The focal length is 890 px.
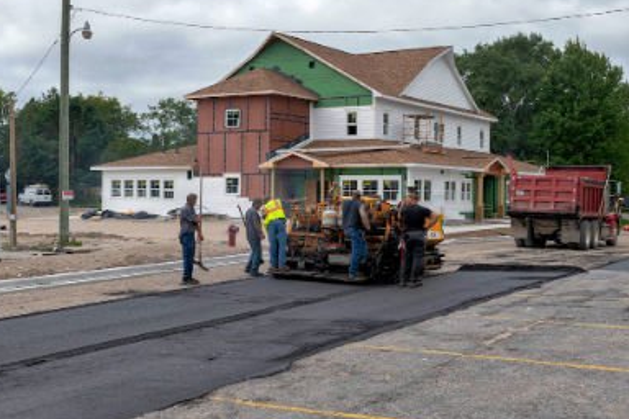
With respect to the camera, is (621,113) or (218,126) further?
(621,113)

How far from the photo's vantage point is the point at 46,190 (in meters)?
77.3

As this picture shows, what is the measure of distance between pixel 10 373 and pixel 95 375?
880 mm

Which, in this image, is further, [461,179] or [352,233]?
[461,179]

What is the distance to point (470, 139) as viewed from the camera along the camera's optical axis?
5522 centimetres

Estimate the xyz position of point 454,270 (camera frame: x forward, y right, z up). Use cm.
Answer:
(2014, 313, -138)

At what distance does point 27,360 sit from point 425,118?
4027cm

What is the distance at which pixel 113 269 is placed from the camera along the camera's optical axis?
65.9 feet

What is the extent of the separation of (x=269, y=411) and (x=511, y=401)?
6.78 ft

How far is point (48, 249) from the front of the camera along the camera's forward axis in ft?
80.3

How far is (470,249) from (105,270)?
477 inches

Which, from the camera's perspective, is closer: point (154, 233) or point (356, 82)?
point (154, 233)

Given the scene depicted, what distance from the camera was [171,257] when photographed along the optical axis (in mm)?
22606

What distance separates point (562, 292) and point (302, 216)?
17.8ft

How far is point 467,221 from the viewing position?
46127mm

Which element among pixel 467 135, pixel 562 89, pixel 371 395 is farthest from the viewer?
pixel 562 89

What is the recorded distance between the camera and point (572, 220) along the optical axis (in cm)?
2761

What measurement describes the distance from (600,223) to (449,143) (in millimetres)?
22613

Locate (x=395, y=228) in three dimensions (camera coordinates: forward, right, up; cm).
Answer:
(1753, 158, -37)

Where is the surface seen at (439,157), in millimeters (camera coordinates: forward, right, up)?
(44510, 6196, 2557)

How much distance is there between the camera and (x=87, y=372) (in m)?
8.95

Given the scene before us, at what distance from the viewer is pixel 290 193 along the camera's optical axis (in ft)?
151

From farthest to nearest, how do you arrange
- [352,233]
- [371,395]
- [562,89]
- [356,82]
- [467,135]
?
[562,89], [467,135], [356,82], [352,233], [371,395]
